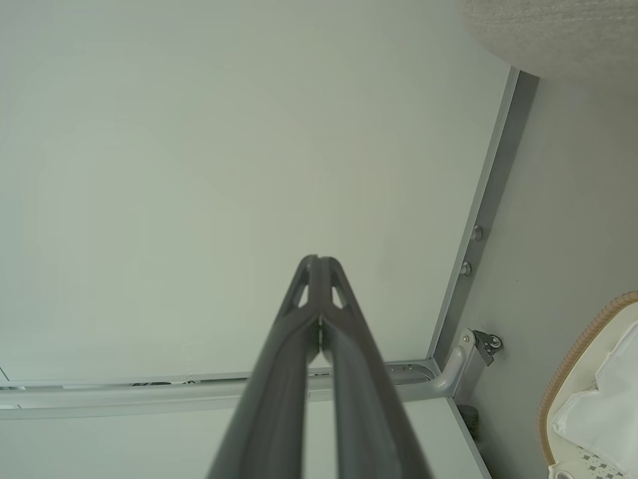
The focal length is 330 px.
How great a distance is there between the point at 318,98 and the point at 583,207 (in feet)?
1.559

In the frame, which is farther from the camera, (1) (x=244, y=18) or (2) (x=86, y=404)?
(2) (x=86, y=404)

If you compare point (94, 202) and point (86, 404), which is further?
point (86, 404)

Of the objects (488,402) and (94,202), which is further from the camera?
(488,402)

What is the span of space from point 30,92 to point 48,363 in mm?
640

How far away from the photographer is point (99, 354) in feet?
2.522

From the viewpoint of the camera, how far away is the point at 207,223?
653 millimetres

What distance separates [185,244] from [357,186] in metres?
0.373

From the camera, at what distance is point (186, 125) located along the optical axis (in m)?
0.561

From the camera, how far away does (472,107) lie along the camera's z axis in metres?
0.609

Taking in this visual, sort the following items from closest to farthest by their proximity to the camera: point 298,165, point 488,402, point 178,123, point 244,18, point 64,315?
point 244,18
point 178,123
point 298,165
point 64,315
point 488,402

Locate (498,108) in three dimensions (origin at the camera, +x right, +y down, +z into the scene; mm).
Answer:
(337, -245, 614)

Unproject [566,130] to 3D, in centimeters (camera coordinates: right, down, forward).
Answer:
(42.5, -18.7, 55.9)

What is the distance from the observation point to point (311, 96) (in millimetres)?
569

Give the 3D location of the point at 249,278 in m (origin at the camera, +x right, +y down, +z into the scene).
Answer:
(-0.157, 0.089, 0.732)

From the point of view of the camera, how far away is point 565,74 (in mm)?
248

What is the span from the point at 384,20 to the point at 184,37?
1.056 ft

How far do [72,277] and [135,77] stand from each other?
1.422 ft

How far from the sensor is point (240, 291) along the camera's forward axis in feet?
2.447

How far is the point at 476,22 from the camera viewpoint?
284mm

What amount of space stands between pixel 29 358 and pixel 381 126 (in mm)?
971

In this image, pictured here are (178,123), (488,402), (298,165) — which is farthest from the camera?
(488,402)

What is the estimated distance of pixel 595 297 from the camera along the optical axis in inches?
20.16
